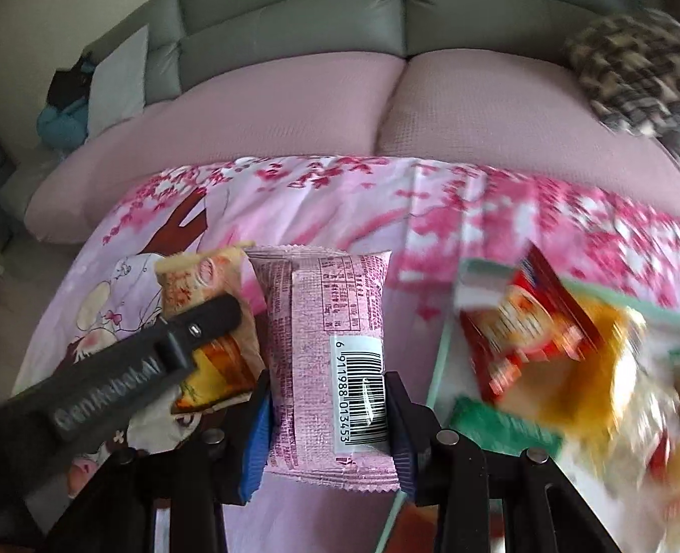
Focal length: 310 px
Q1. Could you work out the distance between pixel column 253, row 364 and the box at pixel column 441, row 360? Spell it out.
A1. One hundred two millimetres.

Q2. How far back from the lens is the box at pixel column 441, row 360? Spell it out.
A2. One hundred sixty-three millimetres.

Q3. Which is closer: the pink packet at pixel column 326, row 345, pixel column 437, row 73?
A3. The pink packet at pixel column 326, row 345.

Q4. How far does pixel column 378, row 210 lie from the point of view of this shot? Spell it out.
A4. Two hundred seventy-four millimetres.

